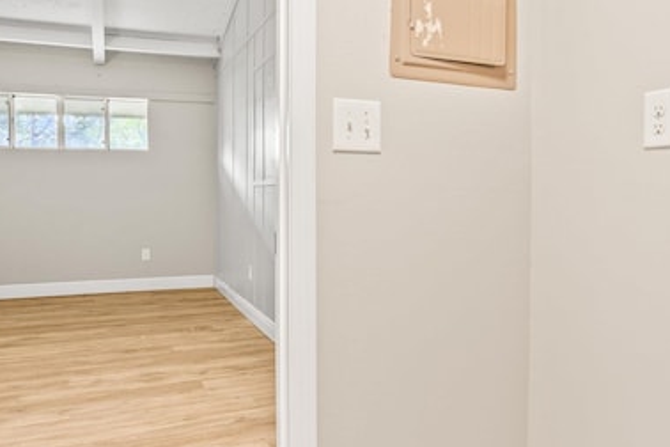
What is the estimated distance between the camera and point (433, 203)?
4.65 ft

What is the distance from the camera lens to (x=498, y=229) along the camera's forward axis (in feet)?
4.88

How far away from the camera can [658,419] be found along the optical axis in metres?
1.16

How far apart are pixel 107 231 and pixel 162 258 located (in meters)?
0.63

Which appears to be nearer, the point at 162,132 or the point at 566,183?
the point at 566,183

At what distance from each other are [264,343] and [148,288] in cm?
261

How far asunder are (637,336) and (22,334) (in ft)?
14.6

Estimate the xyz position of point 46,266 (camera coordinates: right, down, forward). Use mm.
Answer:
(-2945, 429, 5875)

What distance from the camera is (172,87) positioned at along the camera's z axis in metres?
6.17

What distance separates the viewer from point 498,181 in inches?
58.1

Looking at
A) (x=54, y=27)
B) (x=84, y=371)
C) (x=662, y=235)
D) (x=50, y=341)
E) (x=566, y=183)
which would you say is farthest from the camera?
(x=54, y=27)

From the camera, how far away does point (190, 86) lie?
245 inches

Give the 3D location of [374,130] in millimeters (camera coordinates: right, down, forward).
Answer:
(105, -239, 1351)

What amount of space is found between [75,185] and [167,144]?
40.0 inches

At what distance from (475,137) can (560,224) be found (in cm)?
33

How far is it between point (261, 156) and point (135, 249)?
2587 millimetres

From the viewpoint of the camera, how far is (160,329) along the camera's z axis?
4.47 meters

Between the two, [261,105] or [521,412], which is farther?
[261,105]

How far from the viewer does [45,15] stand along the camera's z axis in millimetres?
5171

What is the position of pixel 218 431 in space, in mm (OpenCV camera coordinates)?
(-512, 933, 2543)

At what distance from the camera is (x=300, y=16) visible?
128 centimetres

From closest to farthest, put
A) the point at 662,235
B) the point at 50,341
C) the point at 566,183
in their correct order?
the point at 662,235
the point at 566,183
the point at 50,341

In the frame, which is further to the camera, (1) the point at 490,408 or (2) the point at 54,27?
(2) the point at 54,27
